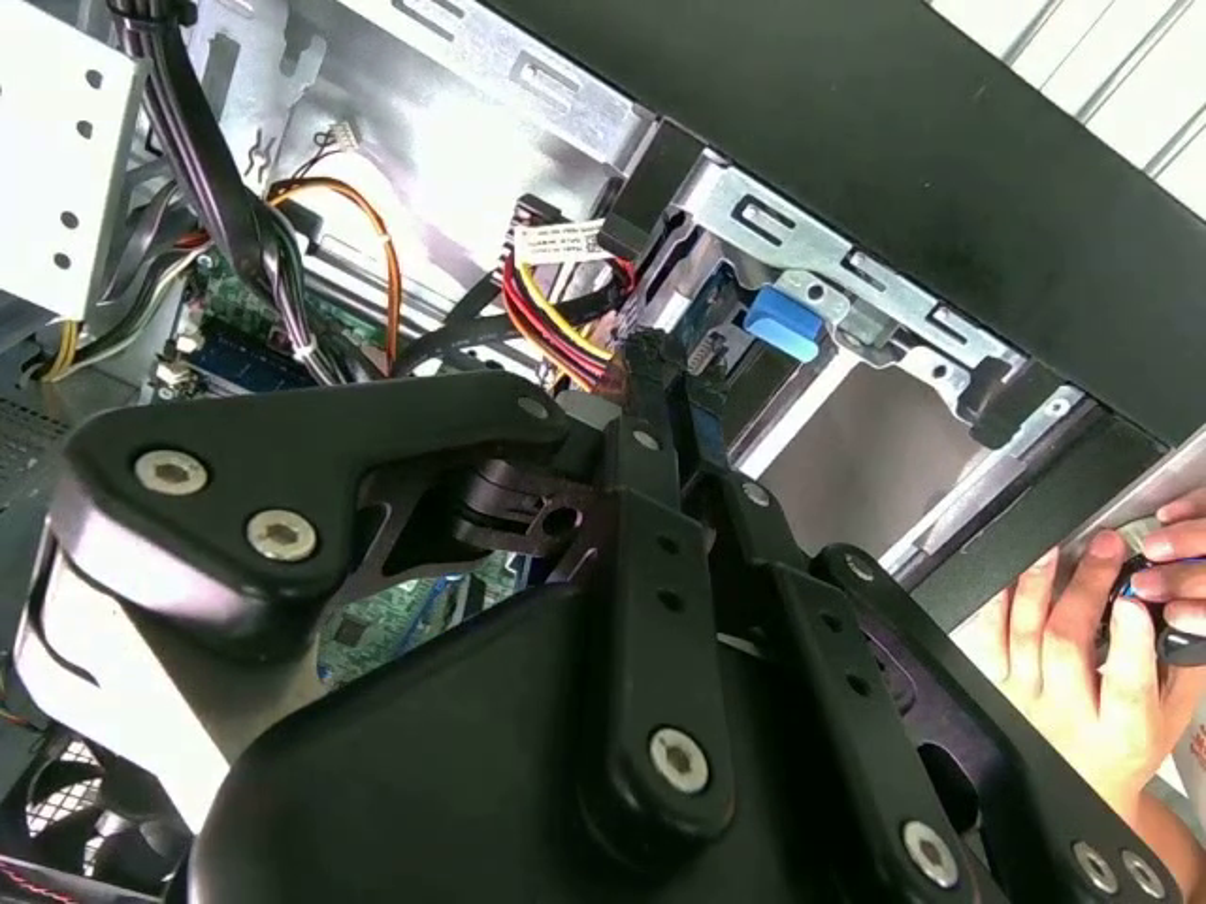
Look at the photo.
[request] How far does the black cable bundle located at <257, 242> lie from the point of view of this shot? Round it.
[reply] approximately 0.20 m
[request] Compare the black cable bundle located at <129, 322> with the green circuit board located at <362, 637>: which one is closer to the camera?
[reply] the black cable bundle
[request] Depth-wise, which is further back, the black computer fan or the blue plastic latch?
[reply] the black computer fan
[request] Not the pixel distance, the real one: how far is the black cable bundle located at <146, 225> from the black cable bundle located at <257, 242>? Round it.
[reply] approximately 0.05 m
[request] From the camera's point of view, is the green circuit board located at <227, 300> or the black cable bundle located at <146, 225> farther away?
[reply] the green circuit board
